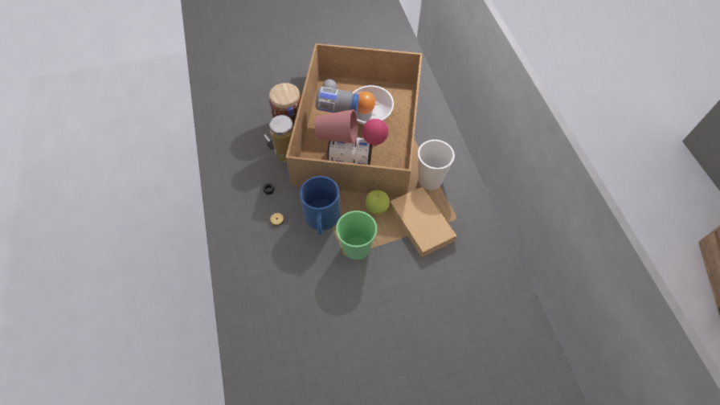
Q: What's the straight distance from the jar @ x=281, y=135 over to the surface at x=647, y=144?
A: 6.9ft
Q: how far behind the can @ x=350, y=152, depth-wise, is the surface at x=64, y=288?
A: 2.8ft
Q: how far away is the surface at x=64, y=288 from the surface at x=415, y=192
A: 5.5ft
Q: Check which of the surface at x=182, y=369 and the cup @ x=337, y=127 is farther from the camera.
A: the surface at x=182, y=369
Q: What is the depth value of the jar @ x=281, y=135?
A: 4.0ft
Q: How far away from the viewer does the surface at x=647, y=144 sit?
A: 8.2ft
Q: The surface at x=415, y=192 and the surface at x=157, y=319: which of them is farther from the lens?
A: the surface at x=157, y=319
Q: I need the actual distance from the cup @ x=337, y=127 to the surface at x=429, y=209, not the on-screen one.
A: 1.0ft
